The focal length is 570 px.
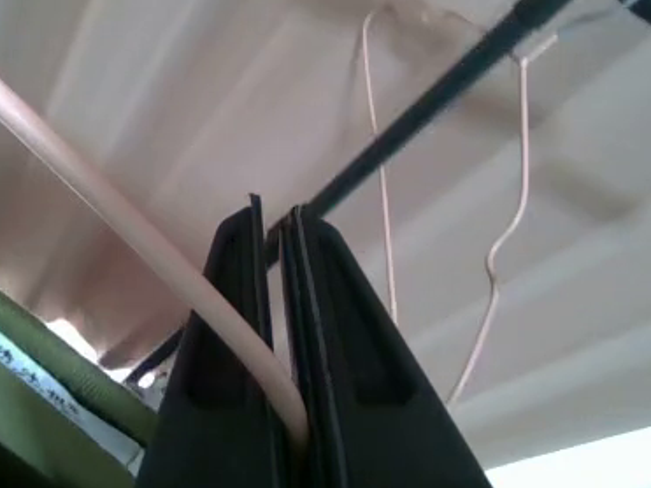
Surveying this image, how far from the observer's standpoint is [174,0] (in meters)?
0.597

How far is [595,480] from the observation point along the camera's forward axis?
3.337 feet

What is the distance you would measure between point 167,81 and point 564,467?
0.927 meters

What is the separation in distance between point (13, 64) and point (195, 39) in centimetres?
24.7

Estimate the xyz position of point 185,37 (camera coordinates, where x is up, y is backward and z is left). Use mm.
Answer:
(233, -630, 158)

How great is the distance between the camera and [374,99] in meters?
0.695

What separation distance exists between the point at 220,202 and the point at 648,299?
581mm

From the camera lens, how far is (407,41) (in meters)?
0.640

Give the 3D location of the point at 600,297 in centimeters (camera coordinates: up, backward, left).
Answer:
(-7.2, -82.9, -36.4)

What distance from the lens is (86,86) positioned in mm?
690

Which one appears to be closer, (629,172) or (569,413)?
(629,172)

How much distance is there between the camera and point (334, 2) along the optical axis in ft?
1.959

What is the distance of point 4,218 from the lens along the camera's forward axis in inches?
34.16

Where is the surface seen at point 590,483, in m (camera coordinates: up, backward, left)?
(-0.402, -1.024, -0.438)

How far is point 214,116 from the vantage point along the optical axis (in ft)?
2.339

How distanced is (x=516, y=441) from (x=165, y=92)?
0.889 meters

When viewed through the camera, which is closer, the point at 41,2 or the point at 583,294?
the point at 41,2

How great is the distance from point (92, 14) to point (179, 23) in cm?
10.0

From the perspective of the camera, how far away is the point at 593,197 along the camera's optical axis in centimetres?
74.2

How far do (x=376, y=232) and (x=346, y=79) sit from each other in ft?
0.906
